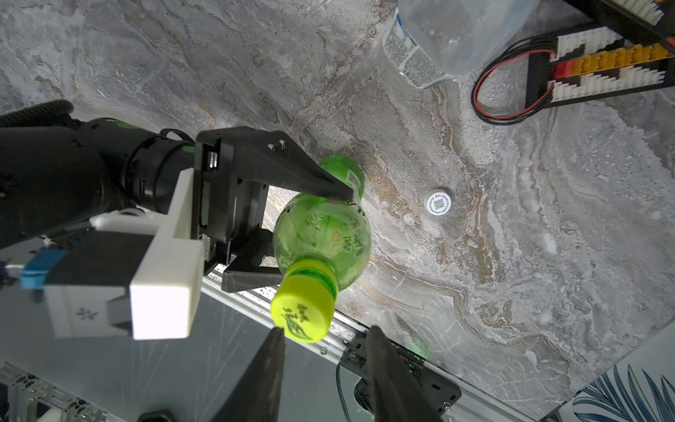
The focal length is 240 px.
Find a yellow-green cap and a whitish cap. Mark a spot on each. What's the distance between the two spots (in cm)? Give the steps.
Yellow-green cap: at (301, 310), depth ≈ 10.5 cm
Whitish cap: at (438, 202), depth ≈ 30.3 cm
Offset in the image plane ≈ 16.1 cm
Depth offset = 30.3 - 10.5 = 19.8 cm
Straight-line distance = sqrt(offset in the image plane^2 + depth offset^2) = sqrt(16.1^2 + 19.8^2) = 25.5 cm
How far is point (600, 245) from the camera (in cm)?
30.8
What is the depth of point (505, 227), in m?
0.313
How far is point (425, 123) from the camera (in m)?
0.286
